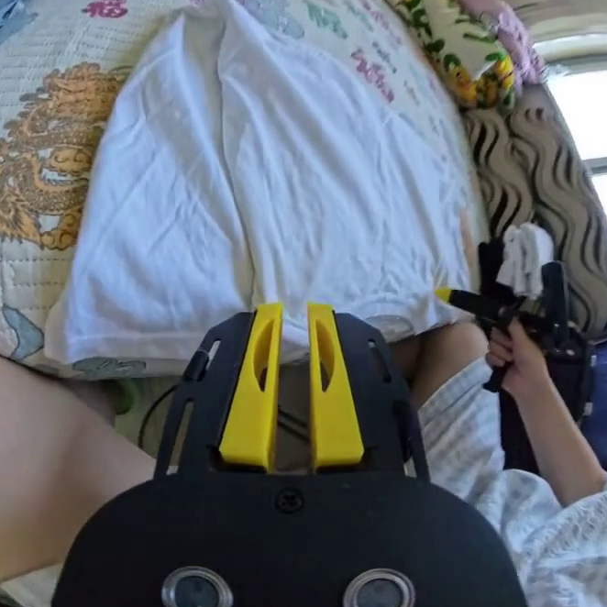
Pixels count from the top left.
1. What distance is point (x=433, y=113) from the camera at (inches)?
17.1 inches
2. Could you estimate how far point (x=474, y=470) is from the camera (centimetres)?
24.4 centimetres
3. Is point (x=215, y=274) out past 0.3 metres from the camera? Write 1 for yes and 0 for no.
0
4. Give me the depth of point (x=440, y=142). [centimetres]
42.5 centimetres
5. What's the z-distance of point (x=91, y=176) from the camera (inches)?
3.5 inches
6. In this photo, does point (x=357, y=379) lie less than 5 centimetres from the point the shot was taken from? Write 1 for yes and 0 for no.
0
